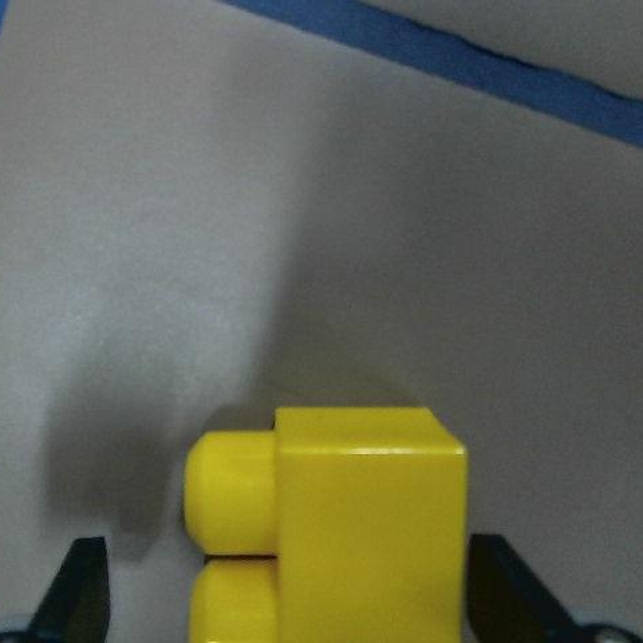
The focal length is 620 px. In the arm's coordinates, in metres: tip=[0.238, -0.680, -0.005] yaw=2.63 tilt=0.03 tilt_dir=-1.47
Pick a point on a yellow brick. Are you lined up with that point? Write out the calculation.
Yellow brick: at (367, 524)
Where the gripper would land: (291, 546)
Error right in the picture: about 0.013 m
Error up in the picture: about 0.021 m
Picture right, in the arm's axes = (cos(yaw), sin(yaw)) = (cos(2.63), sin(2.63)) = (-0.872, 0.490)
Picture up, in the arm's axes = (-sin(yaw), cos(yaw)) = (-0.490, -0.872)
Move = error right * picture right + error up * picture up = 0.013 * (-0.872, 0.490) + 0.021 * (-0.490, -0.872) = (-0.022, -0.012) m
Goal = tip + move = (0.238, -0.680) + (-0.022, -0.012) = (0.216, -0.692) m
Distance to move = sqrt((-0.022)^2 + (-0.012)^2) = 0.025 m
Lined up (within 0.02 m)? 0.025 >= 0.02, so no
